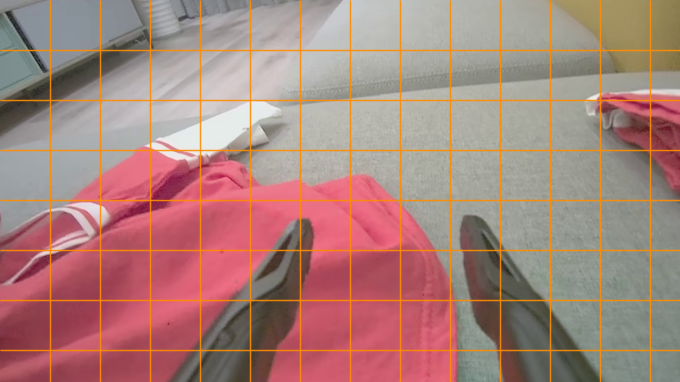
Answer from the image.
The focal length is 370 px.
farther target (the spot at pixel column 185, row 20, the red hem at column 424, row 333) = the spot at pixel column 185, row 20
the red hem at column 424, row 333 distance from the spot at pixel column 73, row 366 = 0.17 meters
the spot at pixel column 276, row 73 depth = 1.82 meters
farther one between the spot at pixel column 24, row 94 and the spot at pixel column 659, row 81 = the spot at pixel column 24, row 94
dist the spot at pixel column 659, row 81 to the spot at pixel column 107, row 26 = 2.99 meters
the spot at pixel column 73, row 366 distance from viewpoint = 0.18 meters
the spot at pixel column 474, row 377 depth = 0.15 meters
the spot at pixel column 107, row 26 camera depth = 2.51 meters
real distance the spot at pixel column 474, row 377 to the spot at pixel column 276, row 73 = 1.83 meters
